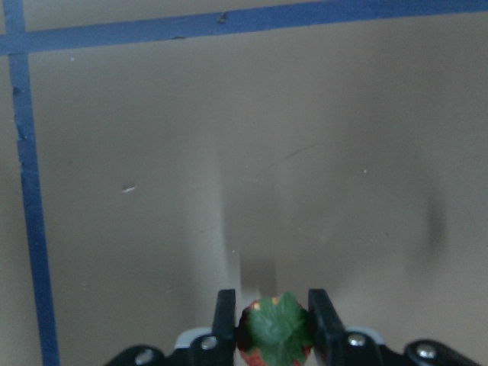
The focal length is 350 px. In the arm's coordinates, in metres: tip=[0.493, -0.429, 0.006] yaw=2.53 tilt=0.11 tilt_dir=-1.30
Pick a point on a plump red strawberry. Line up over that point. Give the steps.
Plump red strawberry: at (273, 335)
Going straight down, the gripper lands at: (272, 311)
Error right in the image: about 0.001 m
Error up in the image: about 0.002 m
Image right, in the arm's axes = (cos(yaw), sin(yaw)) = (cos(2.53), sin(2.53)) = (-0.819, 0.574)
Image up, in the arm's axes = (-sin(yaw), cos(yaw)) = (-0.574, -0.819)
Move = error right * image right + error up * image up = 0.001 * (-0.819, 0.574) + 0.002 * (-0.574, -0.819) = (-0.002, -0.001) m
New position = tip + move = (0.493, -0.429) + (-0.002, -0.001) = (0.491, -0.430) m
Distance to move = sqrt((-0.002)^2 + (-0.001)^2) = 0.002 m
Lined up before moving (within 0.02 m)? 0.002 < 0.02, so yes
